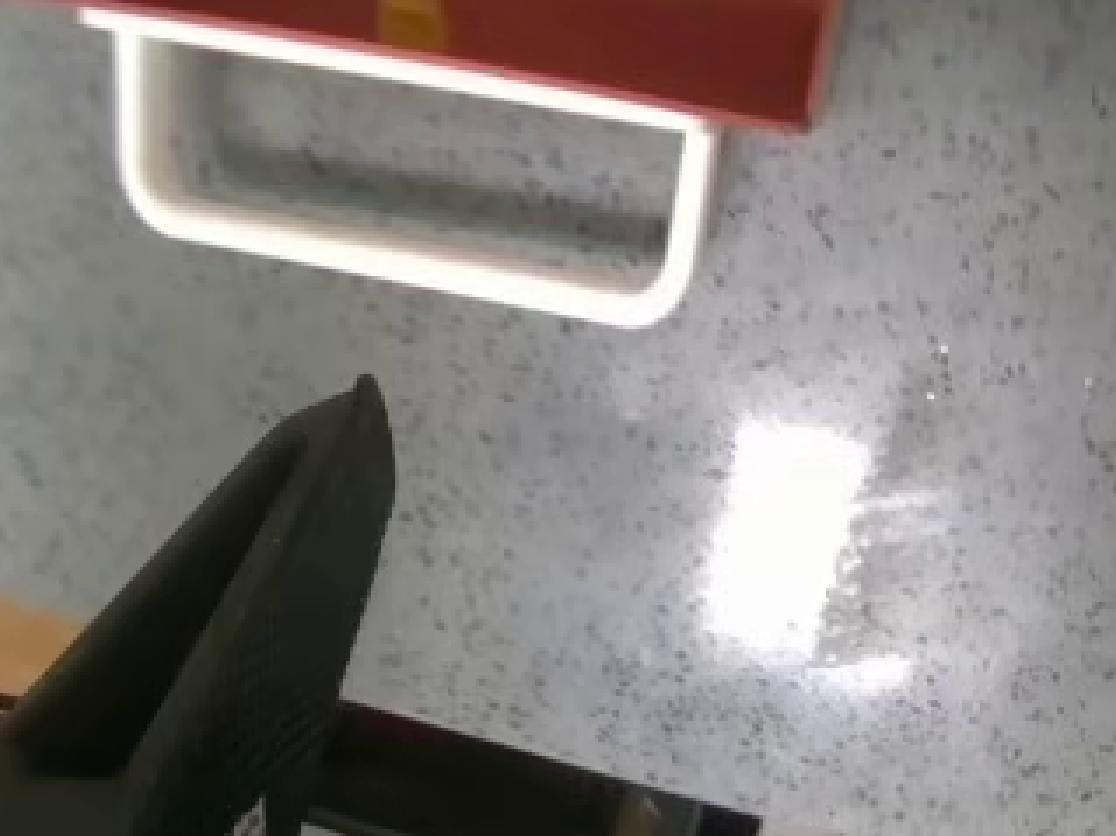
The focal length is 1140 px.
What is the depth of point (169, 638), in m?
0.087
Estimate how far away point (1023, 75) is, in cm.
28.2
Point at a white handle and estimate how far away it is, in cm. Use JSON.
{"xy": [218, 225], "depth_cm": 28.5}
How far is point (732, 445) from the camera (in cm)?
32.3
